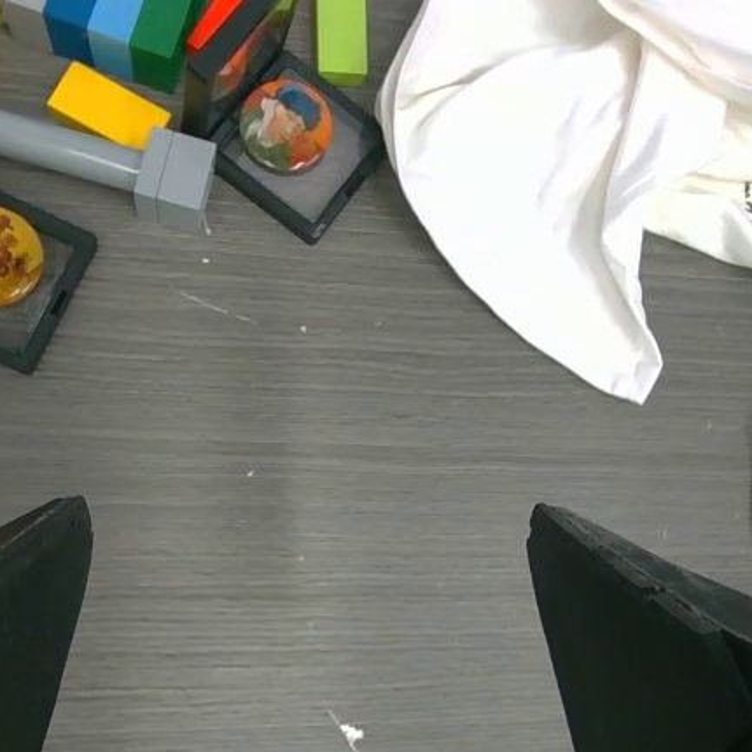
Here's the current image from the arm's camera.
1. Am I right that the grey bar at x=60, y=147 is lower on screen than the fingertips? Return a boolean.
False
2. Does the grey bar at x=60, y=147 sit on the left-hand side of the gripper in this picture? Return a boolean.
True
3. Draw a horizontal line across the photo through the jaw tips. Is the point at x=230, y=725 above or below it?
Below
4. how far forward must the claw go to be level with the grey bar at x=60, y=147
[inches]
About 8.6 inches
